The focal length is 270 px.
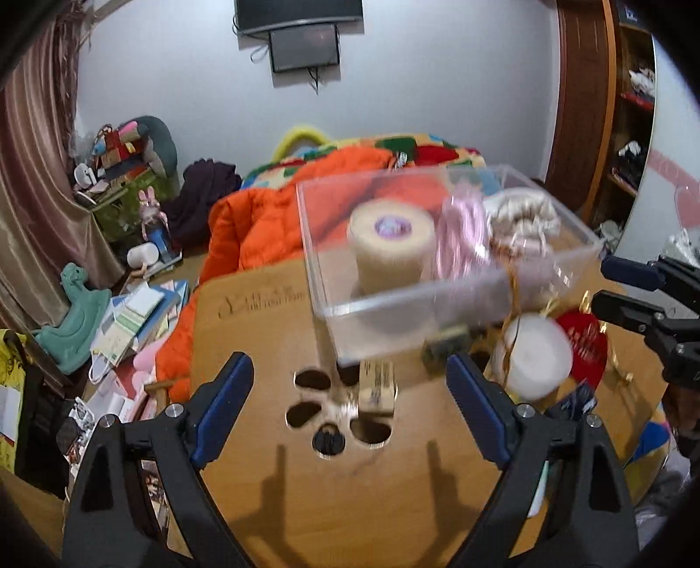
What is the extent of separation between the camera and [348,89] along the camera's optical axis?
1368 mm

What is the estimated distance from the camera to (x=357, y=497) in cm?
12.6

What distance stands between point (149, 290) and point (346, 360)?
0.694 m

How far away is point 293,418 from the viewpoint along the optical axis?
6.52 inches

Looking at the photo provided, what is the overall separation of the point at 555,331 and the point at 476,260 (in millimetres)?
91

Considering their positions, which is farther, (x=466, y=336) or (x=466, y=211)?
(x=466, y=211)

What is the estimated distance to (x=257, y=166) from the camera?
1.596m

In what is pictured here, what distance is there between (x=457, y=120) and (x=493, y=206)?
74.68 inches

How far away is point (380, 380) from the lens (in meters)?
0.172

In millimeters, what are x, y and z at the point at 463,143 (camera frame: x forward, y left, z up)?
(1733, -868, 1069)

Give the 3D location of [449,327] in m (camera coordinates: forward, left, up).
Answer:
(0.187, -0.074, -0.034)

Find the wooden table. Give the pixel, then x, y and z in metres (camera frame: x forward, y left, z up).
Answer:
(262, 332), at (0.216, 0.074, -0.042)

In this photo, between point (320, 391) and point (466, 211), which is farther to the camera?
point (466, 211)

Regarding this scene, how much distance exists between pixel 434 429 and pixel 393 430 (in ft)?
0.091

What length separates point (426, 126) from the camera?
63.60 inches

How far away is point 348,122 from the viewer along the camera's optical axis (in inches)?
60.14

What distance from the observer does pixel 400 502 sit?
122mm

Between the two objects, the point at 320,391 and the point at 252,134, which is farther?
the point at 252,134
